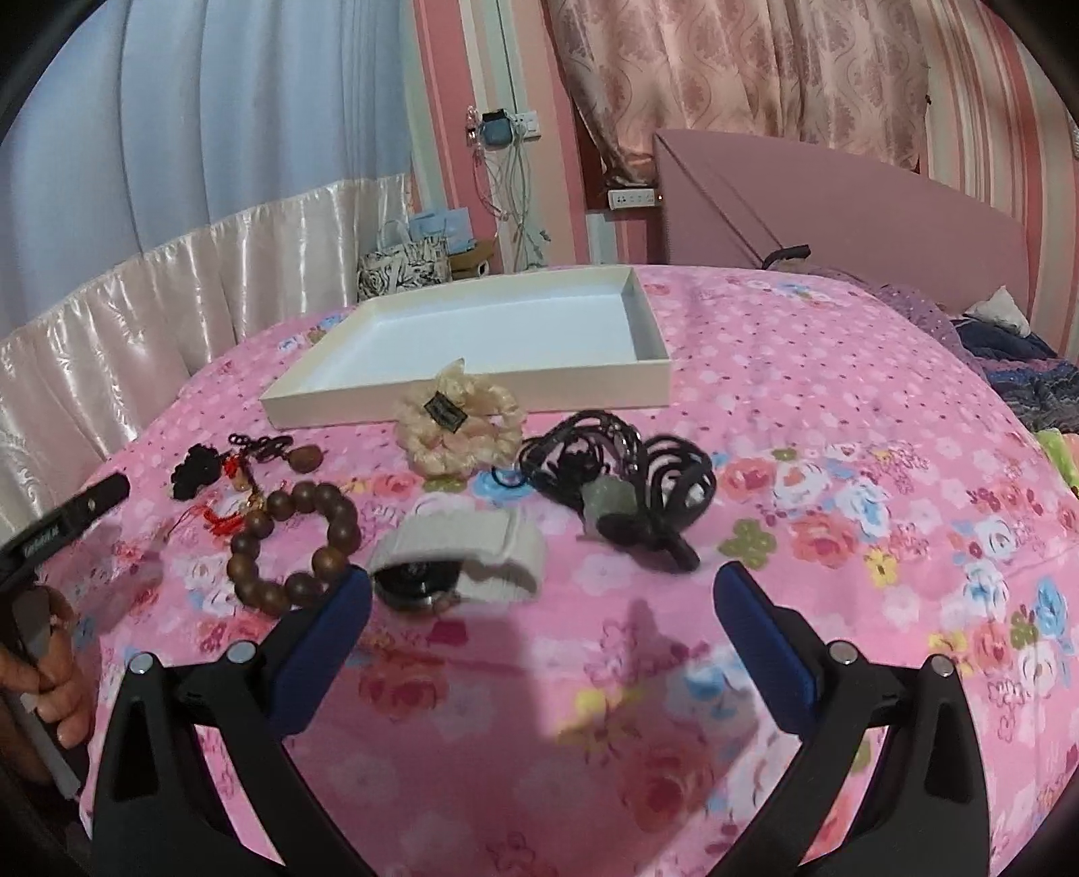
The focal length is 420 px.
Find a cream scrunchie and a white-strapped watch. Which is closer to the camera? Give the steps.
Cream scrunchie: pixel (459, 426), depth ≈ 24.8 cm
White-strapped watch: pixel (459, 554), depth ≈ 14.6 cm
Comparison: 14.6 < 24.8
Answer: white-strapped watch
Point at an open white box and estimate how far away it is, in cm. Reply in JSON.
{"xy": [486, 331], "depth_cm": 40.3}
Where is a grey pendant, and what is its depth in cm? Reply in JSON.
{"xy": [607, 502], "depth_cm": 17.4}
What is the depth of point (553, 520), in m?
0.197
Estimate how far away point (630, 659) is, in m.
0.134
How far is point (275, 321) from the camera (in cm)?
68.9
